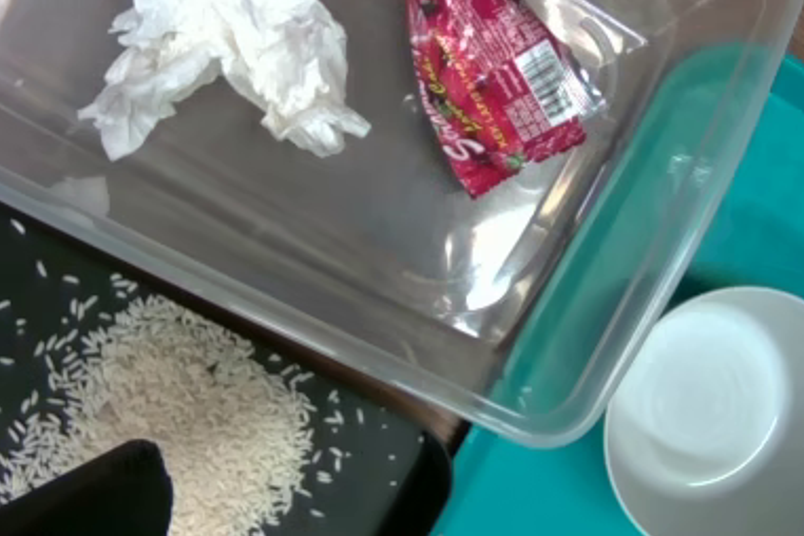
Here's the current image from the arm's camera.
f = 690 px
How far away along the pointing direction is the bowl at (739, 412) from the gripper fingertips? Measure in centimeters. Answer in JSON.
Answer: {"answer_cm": 19.1}
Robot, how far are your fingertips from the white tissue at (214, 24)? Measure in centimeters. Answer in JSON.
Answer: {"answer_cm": 20.5}
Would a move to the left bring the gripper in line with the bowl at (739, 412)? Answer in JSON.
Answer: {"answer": false}
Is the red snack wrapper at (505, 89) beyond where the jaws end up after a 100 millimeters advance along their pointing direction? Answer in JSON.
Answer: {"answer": true}
